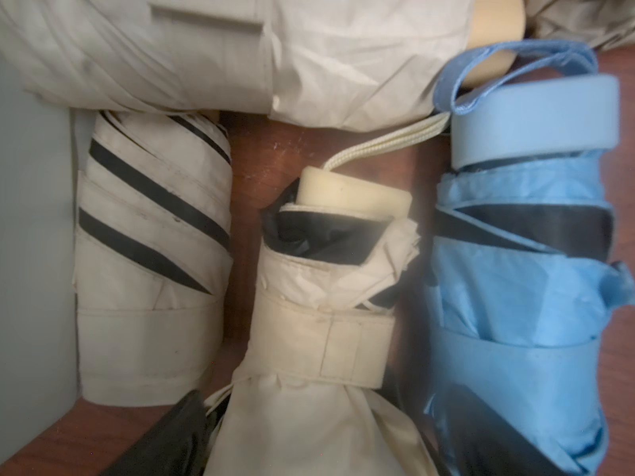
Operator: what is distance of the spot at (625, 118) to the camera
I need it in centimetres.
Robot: 11.0 cm.
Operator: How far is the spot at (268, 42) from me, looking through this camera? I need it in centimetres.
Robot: 8.3 cm.
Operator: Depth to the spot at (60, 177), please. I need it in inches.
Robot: 4.9 in.
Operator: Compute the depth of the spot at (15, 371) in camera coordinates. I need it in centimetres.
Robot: 12.0 cm.
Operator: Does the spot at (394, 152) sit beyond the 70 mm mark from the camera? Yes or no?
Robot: Yes.
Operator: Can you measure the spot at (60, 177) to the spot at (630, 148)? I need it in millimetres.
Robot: 252 mm.
